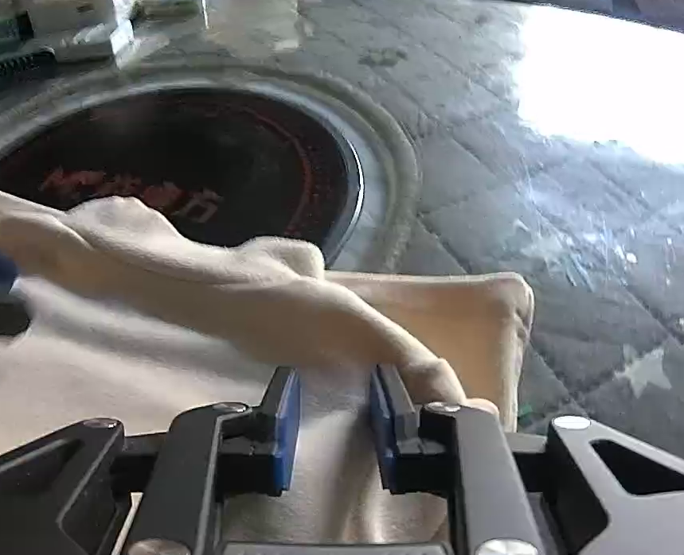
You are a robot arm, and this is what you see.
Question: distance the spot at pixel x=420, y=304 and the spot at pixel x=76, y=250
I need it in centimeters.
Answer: 13.7 cm.

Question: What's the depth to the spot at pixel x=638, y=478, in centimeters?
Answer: 7.6 cm.

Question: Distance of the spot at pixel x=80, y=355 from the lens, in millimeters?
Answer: 170 mm.

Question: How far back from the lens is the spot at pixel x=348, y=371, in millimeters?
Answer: 164 mm.

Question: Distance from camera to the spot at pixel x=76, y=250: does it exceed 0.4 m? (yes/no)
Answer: No.

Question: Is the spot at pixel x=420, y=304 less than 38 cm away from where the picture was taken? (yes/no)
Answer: Yes.

